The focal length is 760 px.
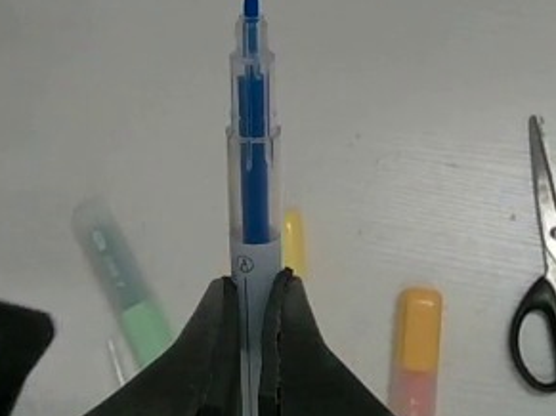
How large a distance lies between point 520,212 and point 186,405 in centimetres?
37.4

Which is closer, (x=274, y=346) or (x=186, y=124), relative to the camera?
(x=274, y=346)

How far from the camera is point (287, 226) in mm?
434

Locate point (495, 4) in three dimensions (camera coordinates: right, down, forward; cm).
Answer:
(13.4, -12.5, 46.1)

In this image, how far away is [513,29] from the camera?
0.46m

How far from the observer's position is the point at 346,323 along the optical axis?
1.397ft

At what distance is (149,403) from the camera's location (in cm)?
8.5

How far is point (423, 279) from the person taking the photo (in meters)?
0.43

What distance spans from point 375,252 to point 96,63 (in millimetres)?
218

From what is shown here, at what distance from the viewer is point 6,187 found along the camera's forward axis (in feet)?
1.57

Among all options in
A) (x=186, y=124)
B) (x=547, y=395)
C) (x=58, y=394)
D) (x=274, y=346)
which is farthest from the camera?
(x=186, y=124)

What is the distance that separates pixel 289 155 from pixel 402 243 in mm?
86

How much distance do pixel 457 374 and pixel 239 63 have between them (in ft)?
1.04

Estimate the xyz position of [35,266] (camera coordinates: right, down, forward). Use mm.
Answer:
(-148, 35, 462)

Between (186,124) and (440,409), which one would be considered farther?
(186,124)

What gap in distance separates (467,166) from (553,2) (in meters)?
0.12

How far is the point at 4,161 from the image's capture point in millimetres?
483

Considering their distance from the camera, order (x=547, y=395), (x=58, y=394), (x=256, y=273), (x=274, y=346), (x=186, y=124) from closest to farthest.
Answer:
(x=274, y=346) < (x=256, y=273) < (x=547, y=395) < (x=58, y=394) < (x=186, y=124)

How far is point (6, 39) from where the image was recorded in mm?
505

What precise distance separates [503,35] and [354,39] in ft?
0.30

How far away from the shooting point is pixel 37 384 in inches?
17.46

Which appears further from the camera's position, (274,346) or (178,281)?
(178,281)

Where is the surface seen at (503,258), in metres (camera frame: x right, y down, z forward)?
(0.127, 0.028, 0.422)
